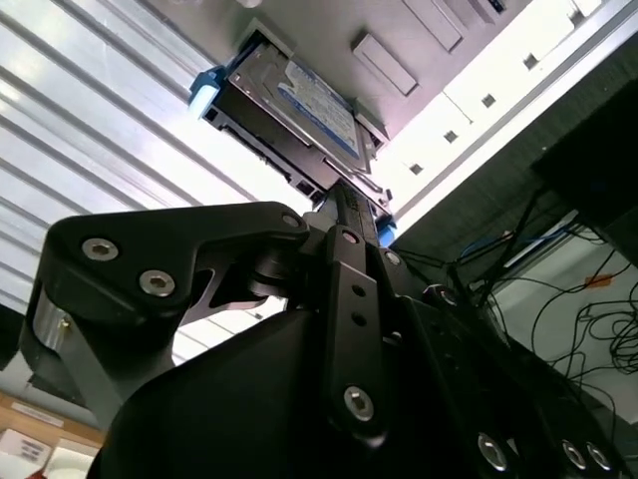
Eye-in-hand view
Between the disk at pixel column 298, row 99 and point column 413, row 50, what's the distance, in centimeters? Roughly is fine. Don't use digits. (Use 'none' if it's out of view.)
Thirteen centimetres
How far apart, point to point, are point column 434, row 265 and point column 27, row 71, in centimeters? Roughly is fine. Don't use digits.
One hundred twenty-four centimetres
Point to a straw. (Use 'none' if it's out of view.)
none
